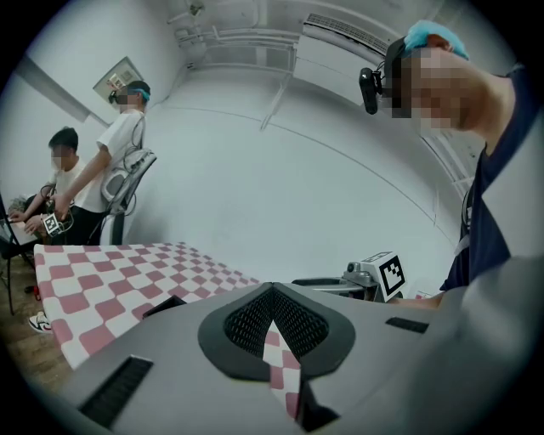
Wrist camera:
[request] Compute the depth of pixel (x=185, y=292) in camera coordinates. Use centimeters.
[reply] about 44.1 cm
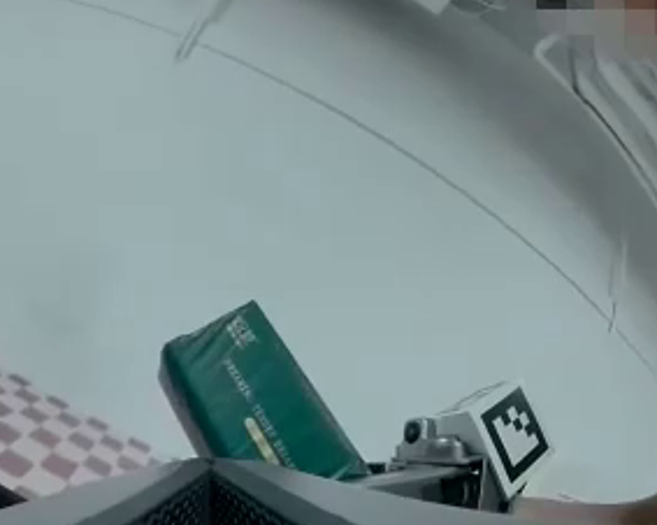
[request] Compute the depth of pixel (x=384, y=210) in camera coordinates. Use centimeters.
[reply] about 134.9 cm
